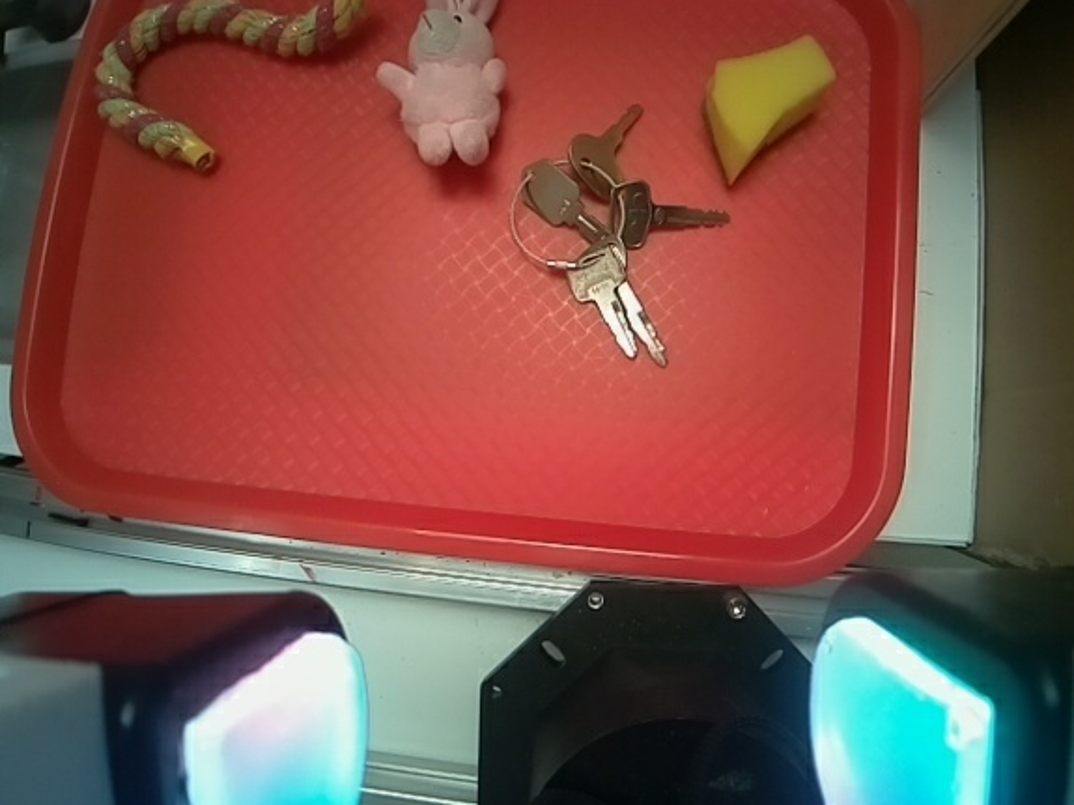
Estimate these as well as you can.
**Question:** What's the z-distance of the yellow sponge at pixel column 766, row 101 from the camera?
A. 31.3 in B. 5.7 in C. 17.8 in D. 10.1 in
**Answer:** D

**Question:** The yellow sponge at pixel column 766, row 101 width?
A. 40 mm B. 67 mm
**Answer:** A

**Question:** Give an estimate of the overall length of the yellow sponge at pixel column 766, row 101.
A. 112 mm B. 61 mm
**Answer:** B

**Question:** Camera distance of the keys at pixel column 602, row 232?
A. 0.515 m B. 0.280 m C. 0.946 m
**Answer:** B

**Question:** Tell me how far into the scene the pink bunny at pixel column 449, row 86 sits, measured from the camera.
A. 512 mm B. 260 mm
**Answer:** B

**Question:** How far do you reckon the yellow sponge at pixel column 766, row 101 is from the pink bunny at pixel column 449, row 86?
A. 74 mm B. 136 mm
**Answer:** B

